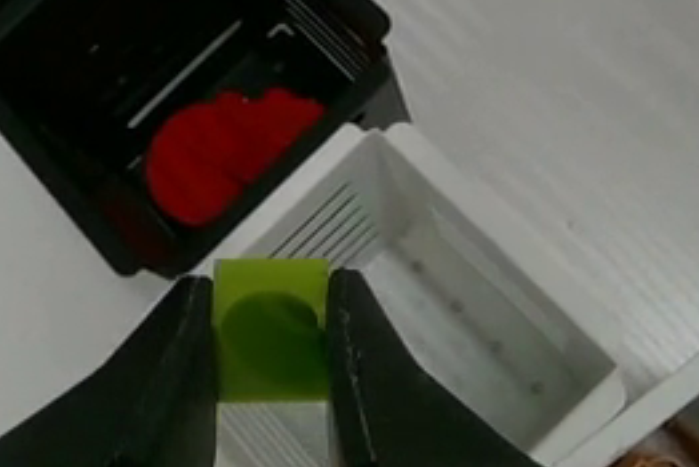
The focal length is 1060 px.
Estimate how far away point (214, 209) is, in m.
0.315
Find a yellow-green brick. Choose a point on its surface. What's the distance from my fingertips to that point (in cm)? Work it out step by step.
Where the fingertips would meet: pixel (275, 296), depth ≈ 14.9 cm
Yellow-green brick: pixel (270, 308), depth ≈ 14.3 cm
Forward = object depth − fingertip depth = 14.3 − 14.9 = -0.6 cm
Right of the fingertips ≈ 0.0 cm
Down from the fingertips ≈ 0.1 cm
Straight-line distance = √(forward² + right² + down²) = √((-0.6)² + 0.0² + 0.1²) = 0.6 cm
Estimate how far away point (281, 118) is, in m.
0.319
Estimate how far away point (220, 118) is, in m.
0.322
